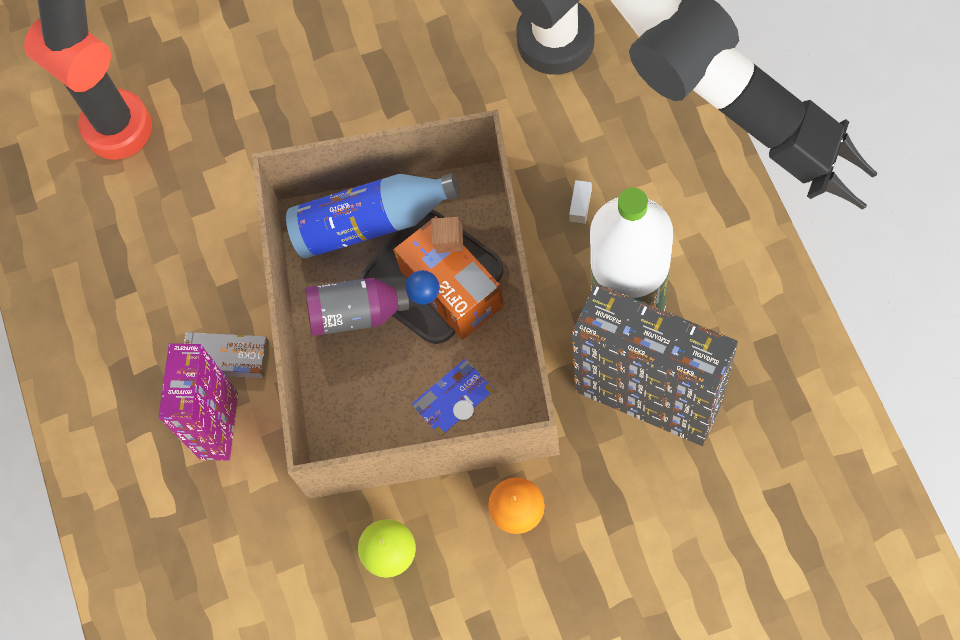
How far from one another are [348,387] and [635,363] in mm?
390

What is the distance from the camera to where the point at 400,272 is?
1.788 metres

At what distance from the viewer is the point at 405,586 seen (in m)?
1.654

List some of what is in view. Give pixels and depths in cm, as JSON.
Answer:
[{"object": "box", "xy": [198, 402], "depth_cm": 158.7}, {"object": "bottle", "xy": [352, 305], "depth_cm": 170.6}]

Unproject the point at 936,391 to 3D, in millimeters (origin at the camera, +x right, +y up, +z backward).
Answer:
(786, -123, -2488)

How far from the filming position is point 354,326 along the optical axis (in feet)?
5.644

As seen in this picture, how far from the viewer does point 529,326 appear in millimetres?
1752

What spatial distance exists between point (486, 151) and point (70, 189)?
1.786 ft

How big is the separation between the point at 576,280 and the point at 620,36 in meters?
0.349

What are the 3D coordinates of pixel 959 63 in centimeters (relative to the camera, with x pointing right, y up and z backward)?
(89.9, 48.1, -270.8)

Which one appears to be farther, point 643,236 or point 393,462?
point 393,462

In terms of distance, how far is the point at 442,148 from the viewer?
178.2 centimetres

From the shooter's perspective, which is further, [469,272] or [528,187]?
[528,187]

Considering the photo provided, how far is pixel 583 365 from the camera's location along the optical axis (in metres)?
1.614

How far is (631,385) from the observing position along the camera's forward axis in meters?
1.600

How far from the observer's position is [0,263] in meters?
1.843

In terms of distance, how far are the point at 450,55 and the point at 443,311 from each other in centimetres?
38.0

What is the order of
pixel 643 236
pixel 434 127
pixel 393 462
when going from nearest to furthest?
1. pixel 643 236
2. pixel 393 462
3. pixel 434 127
